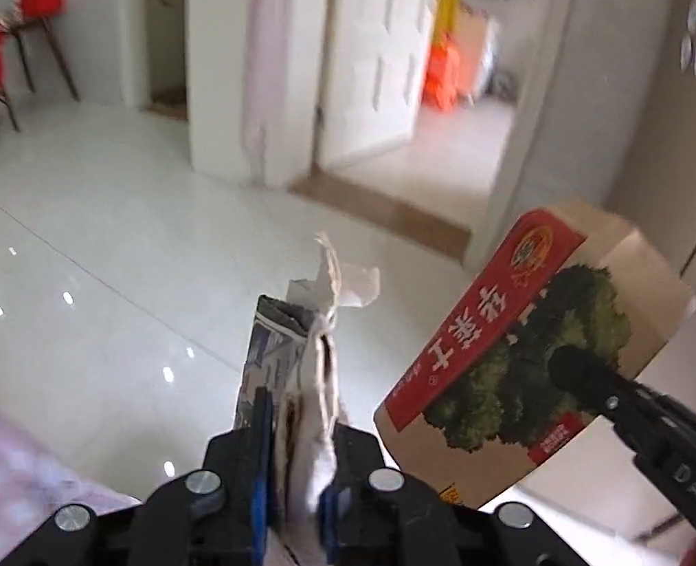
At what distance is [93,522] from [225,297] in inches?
45.33

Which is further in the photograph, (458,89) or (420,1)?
(458,89)

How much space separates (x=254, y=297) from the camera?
1.187 m

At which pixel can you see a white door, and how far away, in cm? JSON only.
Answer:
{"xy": [381, 12], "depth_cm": 152.0}

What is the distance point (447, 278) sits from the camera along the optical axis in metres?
1.401

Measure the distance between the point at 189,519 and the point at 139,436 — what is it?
90.8cm

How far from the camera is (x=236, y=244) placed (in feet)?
4.425

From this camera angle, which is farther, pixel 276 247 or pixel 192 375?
pixel 276 247

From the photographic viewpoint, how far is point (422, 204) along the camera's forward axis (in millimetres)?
1730

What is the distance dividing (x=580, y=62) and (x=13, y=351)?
1731mm

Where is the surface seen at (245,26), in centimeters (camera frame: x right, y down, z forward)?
(-31.3, -86.3, 119.8)

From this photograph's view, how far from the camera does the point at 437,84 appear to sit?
2.723m

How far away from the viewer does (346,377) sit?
1.037 metres

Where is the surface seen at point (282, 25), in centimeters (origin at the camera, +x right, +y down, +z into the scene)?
(-18.6, -84.7, 119.0)

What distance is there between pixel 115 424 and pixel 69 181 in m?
1.247

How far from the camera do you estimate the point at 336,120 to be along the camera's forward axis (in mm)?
1700

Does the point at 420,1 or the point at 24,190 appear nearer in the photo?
the point at 24,190

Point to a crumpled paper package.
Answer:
(305, 376)

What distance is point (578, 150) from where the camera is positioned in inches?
41.25
